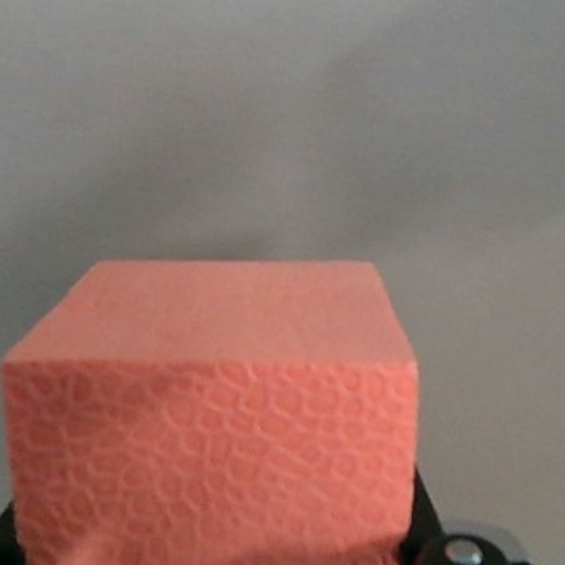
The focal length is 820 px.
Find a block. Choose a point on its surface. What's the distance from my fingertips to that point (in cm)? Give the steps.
Where the fingertips would meet: at (228, 471), depth ≈ 16.4 cm
Block: at (215, 414), depth ≈ 11.1 cm
Ahead = object depth - fingertip depth = 11.1 - 16.4 = -5.3 cm
Right of the fingertips ≈ 0.2 cm
Down from the fingertips ≈ -2.7 cm
Straight-line distance = sqrt(ahead^2 + right^2 + down^2) = sqrt((-5.3)^2 + 0.2^2 + (-2.7)^2) = 6.0 cm
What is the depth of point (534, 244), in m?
0.274
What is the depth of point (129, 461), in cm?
11.2
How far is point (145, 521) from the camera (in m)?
0.113
